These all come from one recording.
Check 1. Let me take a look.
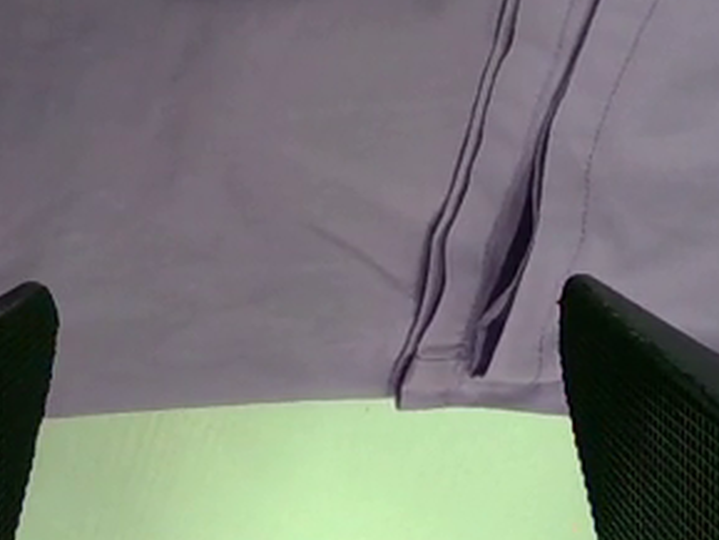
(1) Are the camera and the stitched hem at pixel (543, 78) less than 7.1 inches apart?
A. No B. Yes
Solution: A
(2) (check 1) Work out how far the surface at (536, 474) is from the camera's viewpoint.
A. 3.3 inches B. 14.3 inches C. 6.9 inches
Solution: B
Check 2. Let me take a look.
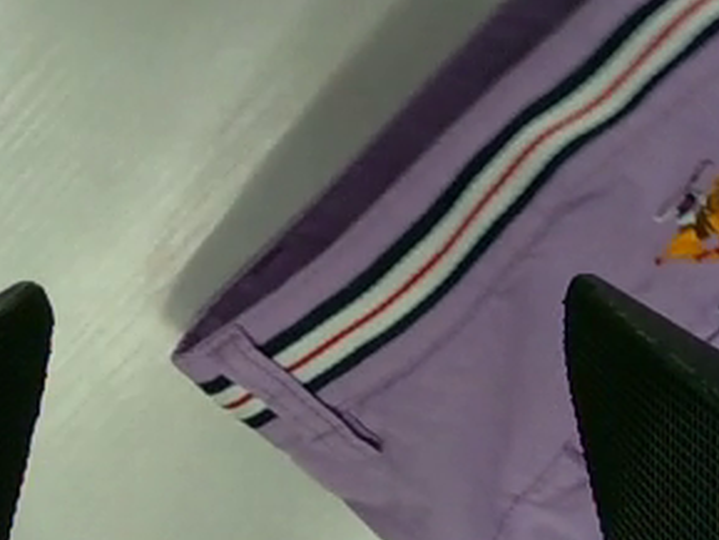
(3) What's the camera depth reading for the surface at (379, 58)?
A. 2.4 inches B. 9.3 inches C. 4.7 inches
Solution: B
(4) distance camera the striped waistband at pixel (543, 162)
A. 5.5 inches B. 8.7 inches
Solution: B
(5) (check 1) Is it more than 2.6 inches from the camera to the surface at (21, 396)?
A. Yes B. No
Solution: A
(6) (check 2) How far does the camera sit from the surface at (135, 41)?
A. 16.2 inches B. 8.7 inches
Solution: B
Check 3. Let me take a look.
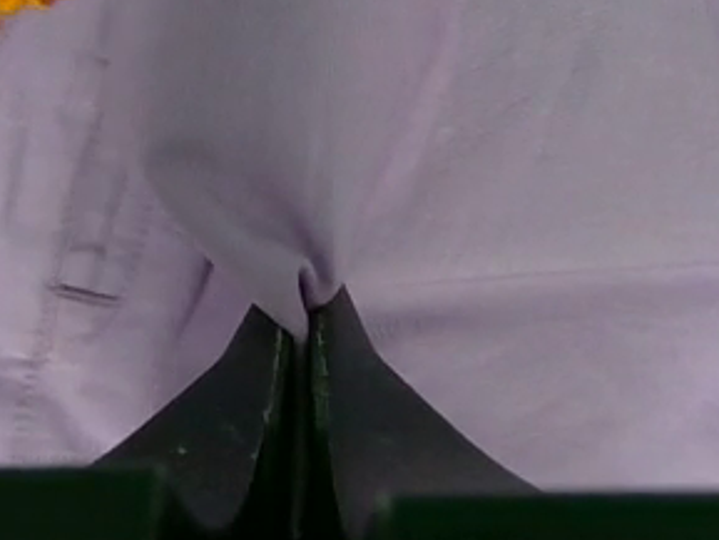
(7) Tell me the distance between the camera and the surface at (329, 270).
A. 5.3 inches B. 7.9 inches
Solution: B
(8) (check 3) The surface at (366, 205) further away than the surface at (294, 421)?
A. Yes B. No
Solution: A
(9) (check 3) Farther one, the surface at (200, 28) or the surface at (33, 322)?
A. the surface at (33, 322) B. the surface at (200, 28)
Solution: A
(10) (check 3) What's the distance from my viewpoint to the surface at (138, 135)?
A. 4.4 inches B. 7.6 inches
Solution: B
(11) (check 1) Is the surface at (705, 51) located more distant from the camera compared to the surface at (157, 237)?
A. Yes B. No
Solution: A
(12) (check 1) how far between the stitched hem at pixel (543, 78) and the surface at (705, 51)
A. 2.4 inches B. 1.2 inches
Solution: A
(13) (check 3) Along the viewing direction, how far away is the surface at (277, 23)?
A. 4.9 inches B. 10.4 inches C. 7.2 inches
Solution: C
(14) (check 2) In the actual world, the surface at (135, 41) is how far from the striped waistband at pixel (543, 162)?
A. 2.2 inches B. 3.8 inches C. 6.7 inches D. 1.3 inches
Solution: B
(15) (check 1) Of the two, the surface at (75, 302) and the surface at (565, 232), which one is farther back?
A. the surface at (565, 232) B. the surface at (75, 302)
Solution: A
